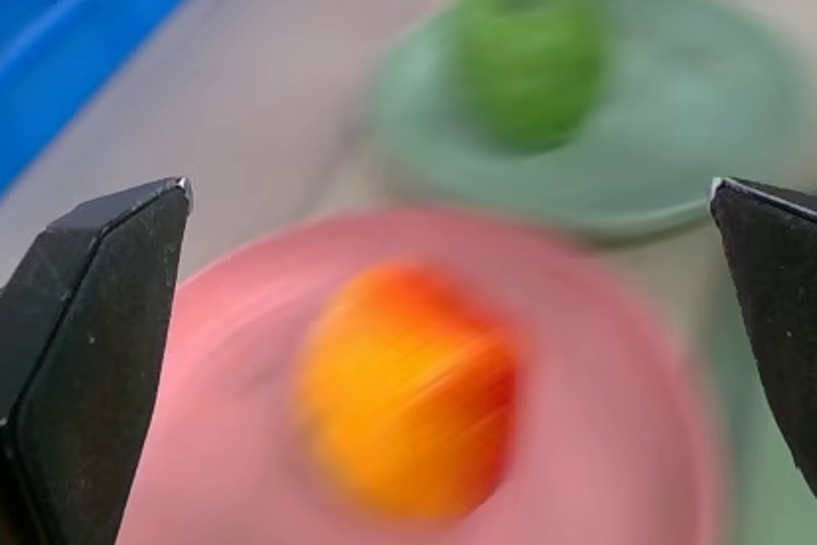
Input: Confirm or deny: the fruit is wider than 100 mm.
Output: no
